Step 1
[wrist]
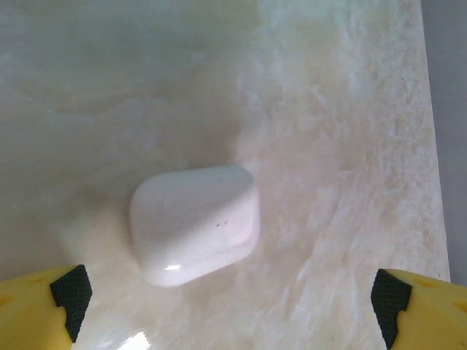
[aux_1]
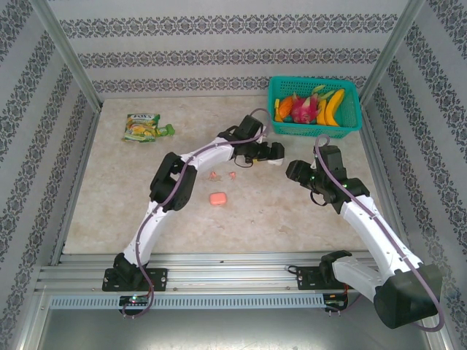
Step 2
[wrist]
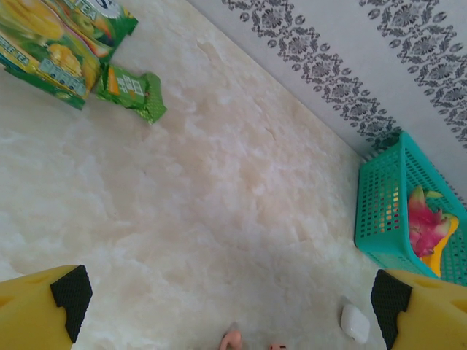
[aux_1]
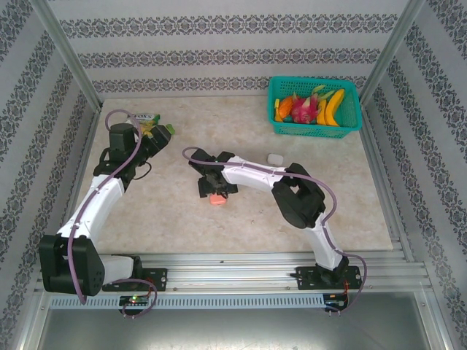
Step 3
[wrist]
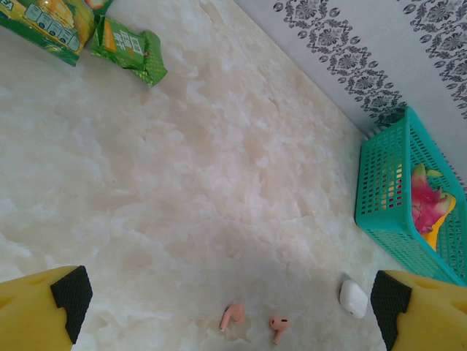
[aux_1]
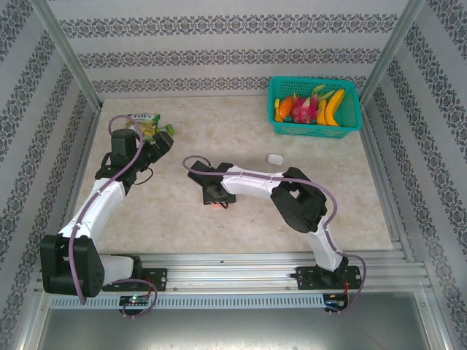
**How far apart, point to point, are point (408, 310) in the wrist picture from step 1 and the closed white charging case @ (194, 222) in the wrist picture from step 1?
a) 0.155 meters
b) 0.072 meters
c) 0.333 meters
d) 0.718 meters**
b

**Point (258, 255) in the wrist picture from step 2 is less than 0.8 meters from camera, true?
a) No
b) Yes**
b

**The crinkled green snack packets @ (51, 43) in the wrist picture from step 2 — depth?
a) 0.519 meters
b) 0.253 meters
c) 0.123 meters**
b

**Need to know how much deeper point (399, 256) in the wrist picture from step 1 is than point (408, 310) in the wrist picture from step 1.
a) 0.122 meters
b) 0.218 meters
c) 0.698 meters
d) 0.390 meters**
b

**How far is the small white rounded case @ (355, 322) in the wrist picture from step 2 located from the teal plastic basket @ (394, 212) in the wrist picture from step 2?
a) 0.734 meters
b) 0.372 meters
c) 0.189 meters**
c

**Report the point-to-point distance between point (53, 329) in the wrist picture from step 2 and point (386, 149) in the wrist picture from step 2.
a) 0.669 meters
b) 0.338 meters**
a

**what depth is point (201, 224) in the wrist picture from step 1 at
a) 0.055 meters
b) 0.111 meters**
b

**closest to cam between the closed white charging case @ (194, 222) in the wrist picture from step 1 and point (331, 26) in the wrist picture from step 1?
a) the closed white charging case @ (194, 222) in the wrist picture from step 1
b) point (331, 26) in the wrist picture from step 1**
a

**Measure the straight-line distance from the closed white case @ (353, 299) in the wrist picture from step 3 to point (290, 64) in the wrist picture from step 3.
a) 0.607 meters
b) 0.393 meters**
b

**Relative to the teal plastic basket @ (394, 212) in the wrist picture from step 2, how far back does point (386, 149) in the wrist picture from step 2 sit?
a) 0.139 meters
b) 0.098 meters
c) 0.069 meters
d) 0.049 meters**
a

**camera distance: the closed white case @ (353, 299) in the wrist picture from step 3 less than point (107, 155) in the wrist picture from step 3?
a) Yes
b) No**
b

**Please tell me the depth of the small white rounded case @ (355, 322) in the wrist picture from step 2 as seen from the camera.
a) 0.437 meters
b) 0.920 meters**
a

